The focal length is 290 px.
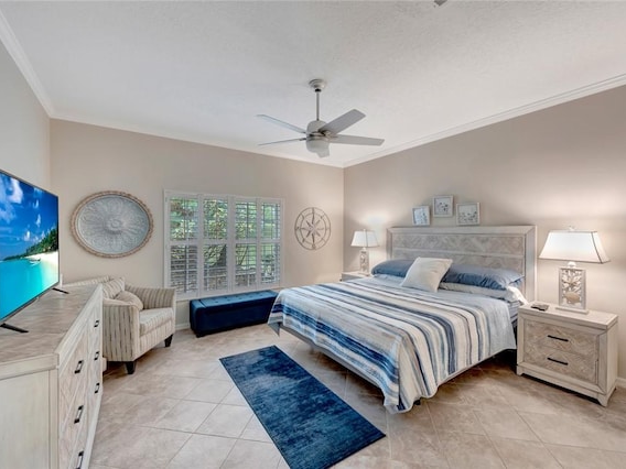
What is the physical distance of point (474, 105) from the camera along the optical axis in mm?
3173

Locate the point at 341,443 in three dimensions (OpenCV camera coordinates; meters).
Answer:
(0.19, 1.41, 1.95)

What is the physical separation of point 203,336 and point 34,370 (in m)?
3.01

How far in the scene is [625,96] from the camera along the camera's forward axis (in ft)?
8.50

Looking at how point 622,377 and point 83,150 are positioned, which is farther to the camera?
point 83,150

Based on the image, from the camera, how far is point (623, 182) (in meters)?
2.61

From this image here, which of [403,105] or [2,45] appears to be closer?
[2,45]

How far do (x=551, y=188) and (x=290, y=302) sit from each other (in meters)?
3.06

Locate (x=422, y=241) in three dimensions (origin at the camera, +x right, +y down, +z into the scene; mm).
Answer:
(1638, 109, 4299)

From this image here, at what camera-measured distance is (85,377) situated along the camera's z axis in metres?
1.69

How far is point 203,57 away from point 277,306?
2.56 meters

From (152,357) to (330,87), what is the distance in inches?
135

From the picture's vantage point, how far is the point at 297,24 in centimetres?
193

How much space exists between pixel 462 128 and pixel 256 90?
8.88ft

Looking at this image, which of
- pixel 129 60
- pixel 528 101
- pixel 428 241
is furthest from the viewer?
pixel 428 241

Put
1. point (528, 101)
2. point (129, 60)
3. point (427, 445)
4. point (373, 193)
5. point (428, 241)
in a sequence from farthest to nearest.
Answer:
1. point (373, 193)
2. point (428, 241)
3. point (528, 101)
4. point (129, 60)
5. point (427, 445)

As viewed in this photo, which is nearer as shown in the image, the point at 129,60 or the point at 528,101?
the point at 129,60

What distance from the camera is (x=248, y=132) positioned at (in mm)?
3993

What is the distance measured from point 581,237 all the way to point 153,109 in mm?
4465

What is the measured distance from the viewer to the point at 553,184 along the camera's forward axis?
304 cm

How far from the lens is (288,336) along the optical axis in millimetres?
3895

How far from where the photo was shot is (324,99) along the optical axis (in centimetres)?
299

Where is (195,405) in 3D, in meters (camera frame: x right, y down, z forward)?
(-0.96, 1.40, 2.37)
